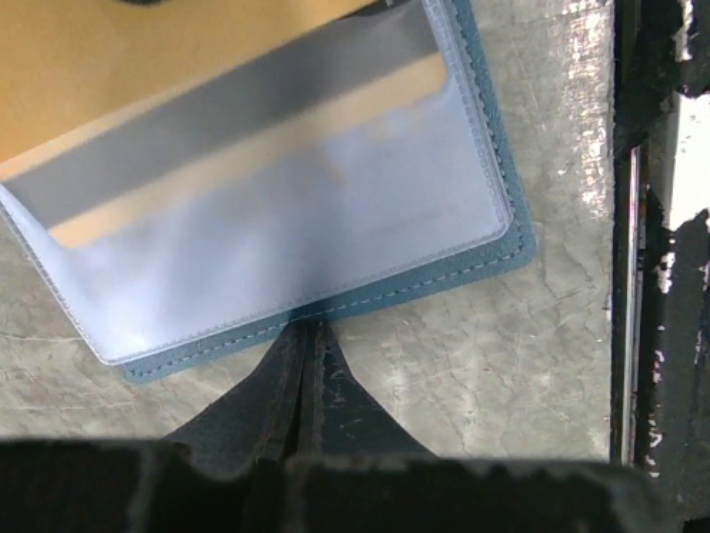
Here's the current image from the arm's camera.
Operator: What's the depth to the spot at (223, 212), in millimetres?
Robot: Around 124 millimetres.
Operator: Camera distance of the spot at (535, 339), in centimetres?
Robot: That's 15.2 centimetres.
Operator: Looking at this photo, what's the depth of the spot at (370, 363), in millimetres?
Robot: Roughly 156 millimetres from the viewpoint.
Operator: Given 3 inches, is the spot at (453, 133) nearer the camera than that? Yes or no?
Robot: No
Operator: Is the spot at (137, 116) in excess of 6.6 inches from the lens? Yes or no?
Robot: No
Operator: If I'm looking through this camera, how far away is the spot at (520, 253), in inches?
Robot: It's roughly 5.5 inches from the lens.
